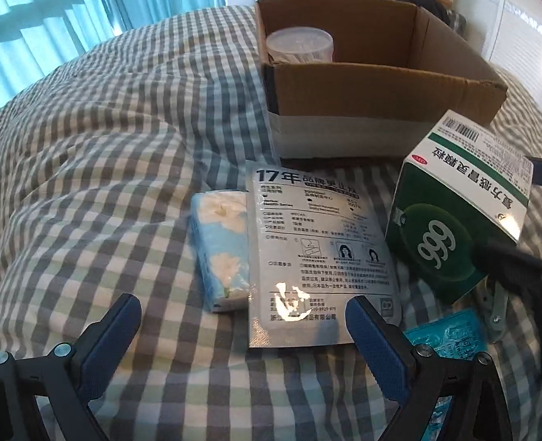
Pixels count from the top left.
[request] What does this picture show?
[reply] A robot gripper reaches over a striped fabric surface holding several packaged items and an open cardboard box.
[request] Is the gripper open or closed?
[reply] It is open.
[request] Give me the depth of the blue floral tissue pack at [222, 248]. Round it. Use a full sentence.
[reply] In this image, the depth of the blue floral tissue pack at [222, 248] is roughly 13 centimetres.
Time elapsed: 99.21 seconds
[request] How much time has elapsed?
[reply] The elapsed time is 99.21 seconds.
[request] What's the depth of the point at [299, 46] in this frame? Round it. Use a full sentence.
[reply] The point at [299, 46] is at a depth of 18 centimetres.
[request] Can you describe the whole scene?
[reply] Several packages, including a green and white box and a dark packet with a white printed label, lie on rumpled striped fabric. An open brown cardboard box with a whitish round item inside stands behind them. Dark gripper parts show along the lower edge and the right side.
